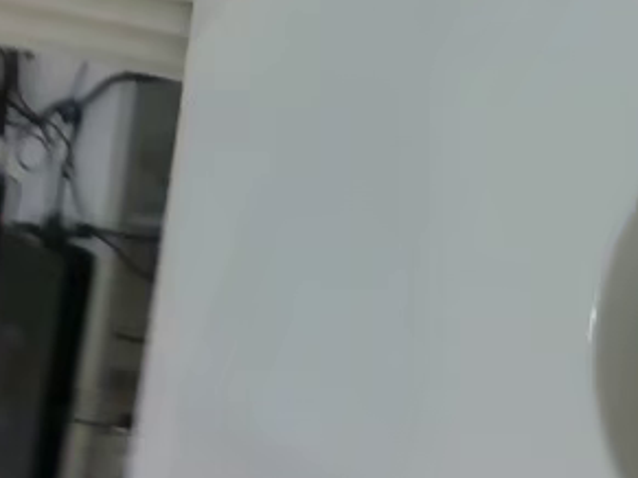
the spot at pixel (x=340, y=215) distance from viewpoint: 58.1 cm.
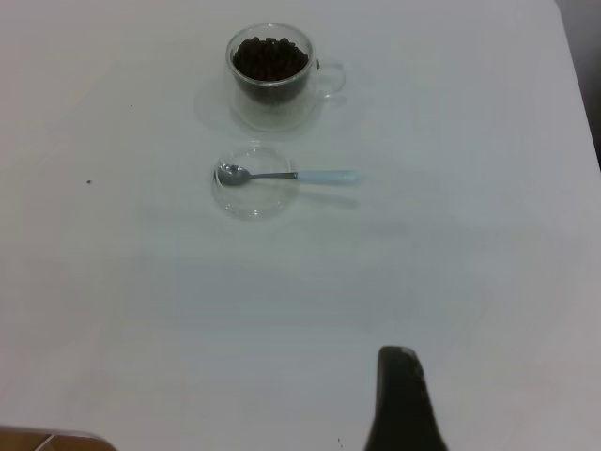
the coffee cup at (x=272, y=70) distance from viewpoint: 57.5 cm.
